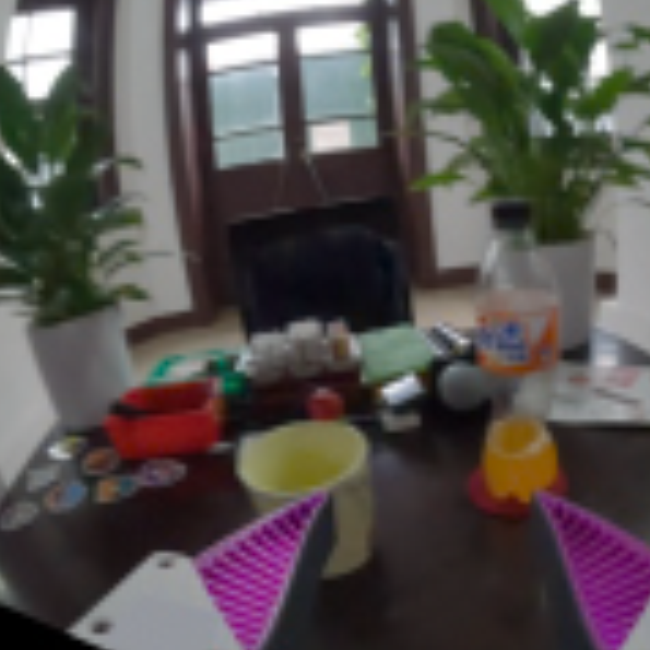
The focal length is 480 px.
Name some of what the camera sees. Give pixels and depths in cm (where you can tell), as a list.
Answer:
- red bowl (166, 417): 51.6 cm
- dark-framed door (297, 95): 342.9 cm
- yellow-green cup (308, 483)
- potted plant (46, 221): 53.9 cm

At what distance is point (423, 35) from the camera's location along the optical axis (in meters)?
2.908

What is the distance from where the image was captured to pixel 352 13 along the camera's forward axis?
10.464 feet

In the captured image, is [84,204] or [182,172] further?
[182,172]

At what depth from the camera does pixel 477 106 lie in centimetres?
59.4

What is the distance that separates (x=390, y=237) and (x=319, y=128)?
8.848ft

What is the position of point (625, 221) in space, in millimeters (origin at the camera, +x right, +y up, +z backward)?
(922, 327, -1249)

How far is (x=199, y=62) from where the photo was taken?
10.879 feet

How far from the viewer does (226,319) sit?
374.3cm

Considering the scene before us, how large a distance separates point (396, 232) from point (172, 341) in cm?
267.3

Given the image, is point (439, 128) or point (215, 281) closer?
point (439, 128)

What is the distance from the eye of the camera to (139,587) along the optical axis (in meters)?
0.086

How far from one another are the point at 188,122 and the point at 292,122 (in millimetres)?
827

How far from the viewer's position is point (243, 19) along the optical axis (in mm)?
3207

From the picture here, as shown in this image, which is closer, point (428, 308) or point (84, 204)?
point (84, 204)

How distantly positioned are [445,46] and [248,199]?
3.306 metres

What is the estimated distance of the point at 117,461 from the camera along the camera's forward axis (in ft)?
1.776

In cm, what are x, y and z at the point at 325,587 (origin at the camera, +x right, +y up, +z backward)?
(-0.9, -19.5, -32.0)
